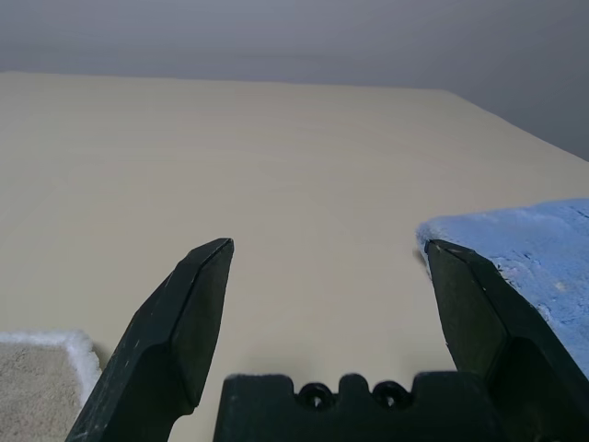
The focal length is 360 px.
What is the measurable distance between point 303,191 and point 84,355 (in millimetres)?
240

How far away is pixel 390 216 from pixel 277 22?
0.760m

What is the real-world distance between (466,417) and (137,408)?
0.187 ft

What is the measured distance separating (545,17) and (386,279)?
1013mm

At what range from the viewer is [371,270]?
249 mm

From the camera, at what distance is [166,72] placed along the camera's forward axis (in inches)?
37.25

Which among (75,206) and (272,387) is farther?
(75,206)

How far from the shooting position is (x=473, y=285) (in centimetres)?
9.1

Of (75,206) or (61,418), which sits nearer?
(61,418)

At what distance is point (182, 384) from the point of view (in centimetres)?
8.0

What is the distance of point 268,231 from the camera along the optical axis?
0.289 metres

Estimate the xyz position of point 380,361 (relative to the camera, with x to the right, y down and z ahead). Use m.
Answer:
(0.044, 0.070, 0.182)

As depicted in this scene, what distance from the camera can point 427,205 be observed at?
0.344 metres

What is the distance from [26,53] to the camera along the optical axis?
92.1 cm

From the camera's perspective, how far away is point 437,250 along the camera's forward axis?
115 mm

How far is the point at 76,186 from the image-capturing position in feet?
1.151

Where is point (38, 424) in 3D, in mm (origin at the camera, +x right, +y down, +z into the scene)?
(-103, 82, 145)

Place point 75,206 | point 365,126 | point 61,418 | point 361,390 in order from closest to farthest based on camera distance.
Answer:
point 361,390 < point 61,418 < point 75,206 < point 365,126

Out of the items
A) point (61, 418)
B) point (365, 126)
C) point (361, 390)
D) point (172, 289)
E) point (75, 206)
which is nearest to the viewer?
point (361, 390)

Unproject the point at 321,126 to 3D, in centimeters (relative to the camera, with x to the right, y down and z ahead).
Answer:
(4.8, -15.4, 58.8)

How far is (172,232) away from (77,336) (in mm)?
111

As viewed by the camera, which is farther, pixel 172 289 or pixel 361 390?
pixel 172 289

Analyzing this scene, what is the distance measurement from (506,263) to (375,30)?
0.871m
